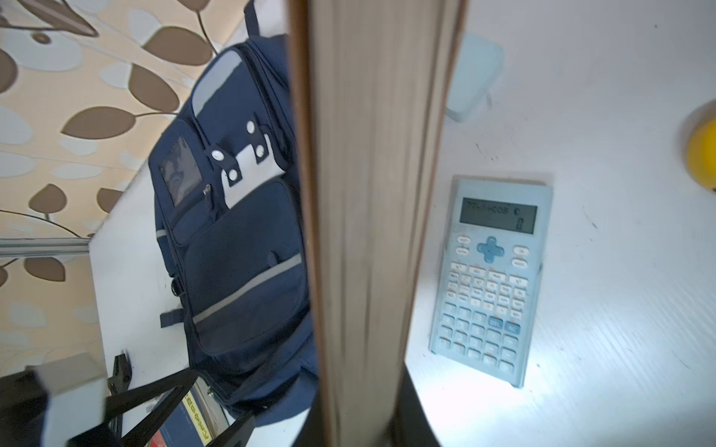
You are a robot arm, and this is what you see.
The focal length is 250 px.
What is the real-world size of the pale blue calculator at its longest (m)? Roughly is fine. Leave out the unit.
0.16
depth of the pale blue calculator
Give it in m. Roughly is fine. Leave out the unit.
0.22
Based on this photo, what's the distance between the pale blue calculator at (490, 272) and the bag at (222, 157) (m)? Roughly is fine. Leave out the unit.
0.35
